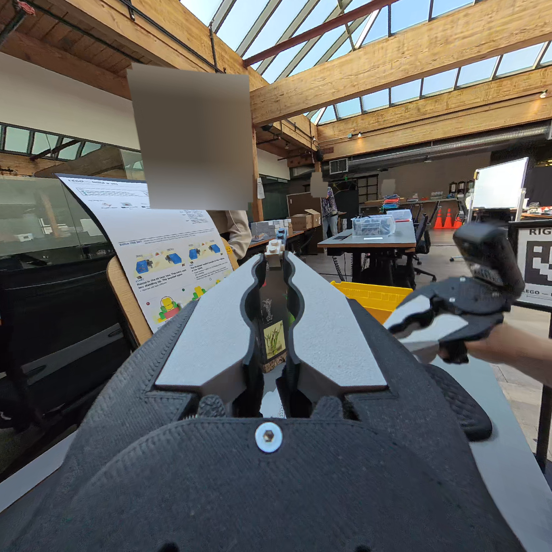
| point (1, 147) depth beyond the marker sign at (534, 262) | 221.5 centimetres |
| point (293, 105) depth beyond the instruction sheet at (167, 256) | 375.0 centimetres |
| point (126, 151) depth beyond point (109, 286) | 282.8 centimetres |
